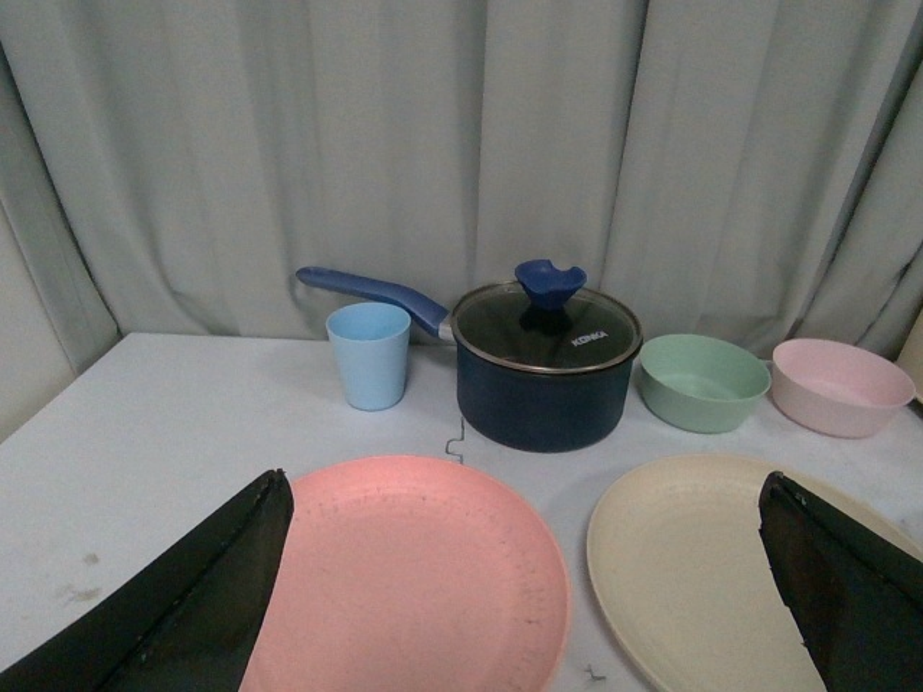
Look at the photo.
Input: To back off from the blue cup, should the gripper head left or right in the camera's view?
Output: right
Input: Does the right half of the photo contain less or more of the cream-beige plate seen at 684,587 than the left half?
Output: more
